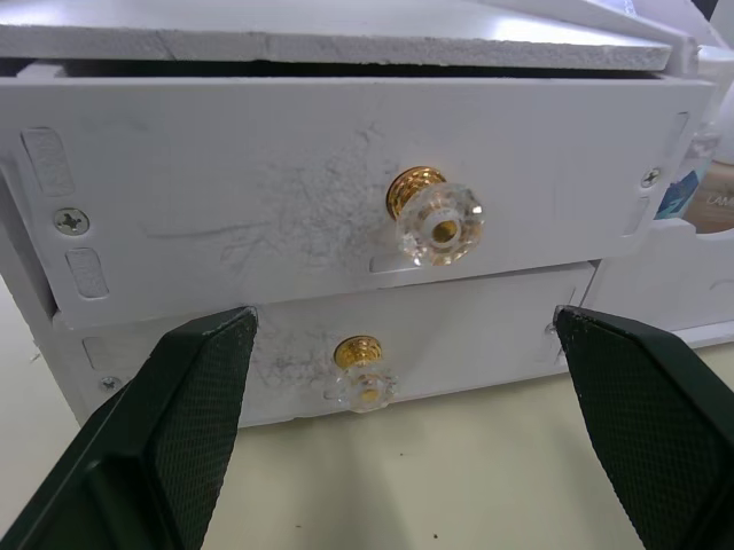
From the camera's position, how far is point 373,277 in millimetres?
109

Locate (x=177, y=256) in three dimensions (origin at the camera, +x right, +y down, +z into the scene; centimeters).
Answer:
(-3.9, -0.3, 9.3)

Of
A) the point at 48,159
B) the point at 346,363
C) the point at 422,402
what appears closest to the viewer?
the point at 48,159

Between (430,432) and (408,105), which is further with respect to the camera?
(430,432)

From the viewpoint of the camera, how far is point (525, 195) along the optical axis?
0.11 m

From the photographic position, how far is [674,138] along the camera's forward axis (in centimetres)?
10.9

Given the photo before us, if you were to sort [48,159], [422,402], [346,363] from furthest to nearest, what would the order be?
[422,402] → [346,363] → [48,159]

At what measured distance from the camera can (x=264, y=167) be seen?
8.9 cm

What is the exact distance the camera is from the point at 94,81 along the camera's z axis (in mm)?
74

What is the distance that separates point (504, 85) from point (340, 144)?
0.118 ft

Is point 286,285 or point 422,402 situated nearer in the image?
point 286,285

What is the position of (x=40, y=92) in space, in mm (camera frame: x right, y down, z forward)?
(-53, -30, 73)

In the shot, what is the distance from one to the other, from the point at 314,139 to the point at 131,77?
1.33 inches

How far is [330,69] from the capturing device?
0.09 m

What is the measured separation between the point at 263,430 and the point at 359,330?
0.05 metres

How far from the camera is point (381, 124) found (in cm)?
9.0

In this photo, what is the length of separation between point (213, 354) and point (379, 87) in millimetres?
58

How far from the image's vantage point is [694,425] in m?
0.06

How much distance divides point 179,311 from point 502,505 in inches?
4.10

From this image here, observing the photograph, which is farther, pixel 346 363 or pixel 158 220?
pixel 346 363

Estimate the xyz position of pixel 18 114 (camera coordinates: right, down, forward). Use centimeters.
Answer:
(-5.7, -2.6, 7.4)

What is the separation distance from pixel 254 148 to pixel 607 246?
99 millimetres

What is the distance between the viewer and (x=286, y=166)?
9.0cm
